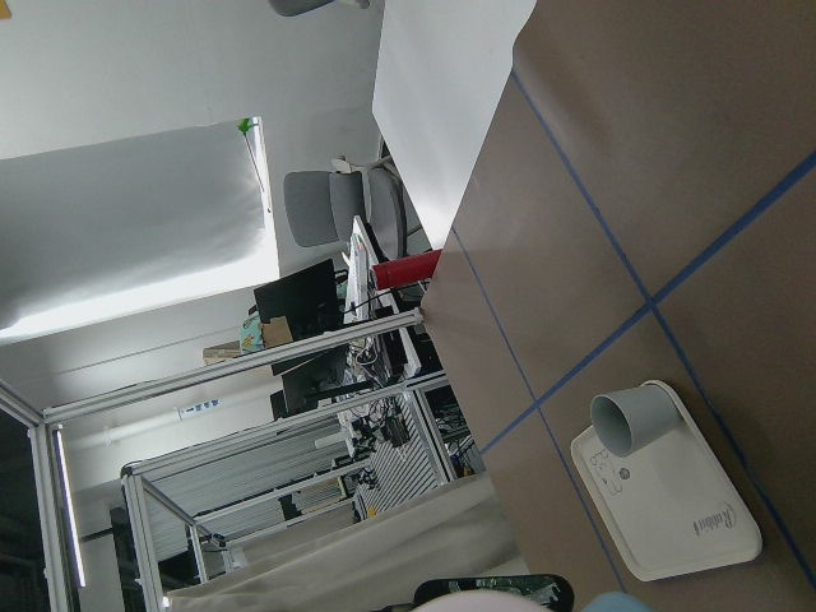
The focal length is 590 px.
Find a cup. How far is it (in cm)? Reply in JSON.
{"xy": [630, 417], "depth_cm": 67.3}
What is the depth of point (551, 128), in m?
0.805
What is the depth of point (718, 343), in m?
0.626
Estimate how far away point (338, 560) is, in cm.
180.7
